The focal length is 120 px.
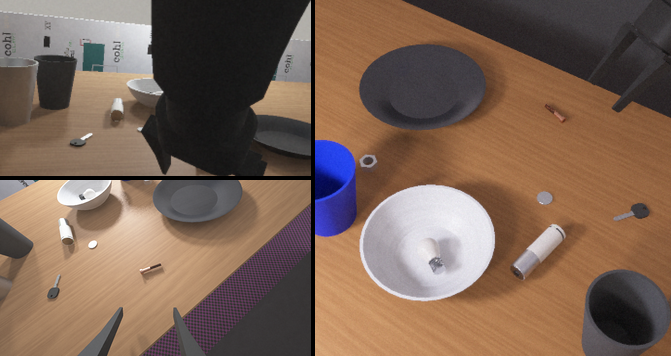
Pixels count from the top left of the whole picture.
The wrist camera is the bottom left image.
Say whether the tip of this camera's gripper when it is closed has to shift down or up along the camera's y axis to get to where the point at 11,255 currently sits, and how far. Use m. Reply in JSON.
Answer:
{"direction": "up", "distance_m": 0.084}

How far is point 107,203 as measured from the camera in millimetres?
302

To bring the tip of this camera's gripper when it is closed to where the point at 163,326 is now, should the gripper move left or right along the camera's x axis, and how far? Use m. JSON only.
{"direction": "right", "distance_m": 0.021}

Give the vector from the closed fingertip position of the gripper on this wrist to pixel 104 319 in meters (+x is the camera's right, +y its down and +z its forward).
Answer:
(-0.066, 0.019, 0.020)

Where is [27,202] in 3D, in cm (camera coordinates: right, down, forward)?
(-40.3, -20.7, 37.4)

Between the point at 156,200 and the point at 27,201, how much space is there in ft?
1.43

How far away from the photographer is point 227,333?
741mm

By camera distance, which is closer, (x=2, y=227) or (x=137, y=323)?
(x=137, y=323)

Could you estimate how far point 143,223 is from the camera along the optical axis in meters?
0.25

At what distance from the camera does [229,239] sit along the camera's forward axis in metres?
0.20

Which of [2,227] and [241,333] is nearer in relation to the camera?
[2,227]

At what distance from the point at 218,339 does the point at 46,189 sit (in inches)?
42.92

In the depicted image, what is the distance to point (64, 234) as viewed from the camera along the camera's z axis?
0.24 meters

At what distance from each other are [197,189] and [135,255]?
0.660 ft

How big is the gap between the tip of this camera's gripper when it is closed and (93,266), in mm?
139

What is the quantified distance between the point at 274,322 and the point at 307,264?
21.08 inches

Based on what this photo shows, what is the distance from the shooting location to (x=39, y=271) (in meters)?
0.24

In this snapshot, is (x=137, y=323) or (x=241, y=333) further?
(x=241, y=333)

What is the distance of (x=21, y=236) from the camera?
0.26 meters

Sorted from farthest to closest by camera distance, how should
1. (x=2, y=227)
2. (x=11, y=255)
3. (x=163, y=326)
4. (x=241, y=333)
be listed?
1. (x=241, y=333)
2. (x=11, y=255)
3. (x=2, y=227)
4. (x=163, y=326)

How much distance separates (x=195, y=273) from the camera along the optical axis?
0.606 ft

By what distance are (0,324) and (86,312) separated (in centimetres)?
15.7

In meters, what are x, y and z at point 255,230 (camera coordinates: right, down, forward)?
(0.168, -0.062, 0.200)

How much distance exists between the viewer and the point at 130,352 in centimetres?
15.3

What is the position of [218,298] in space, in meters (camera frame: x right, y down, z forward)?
(0.449, 0.215, 0.846)

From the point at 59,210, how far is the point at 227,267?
42.5 centimetres

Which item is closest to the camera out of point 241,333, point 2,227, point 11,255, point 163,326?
point 163,326
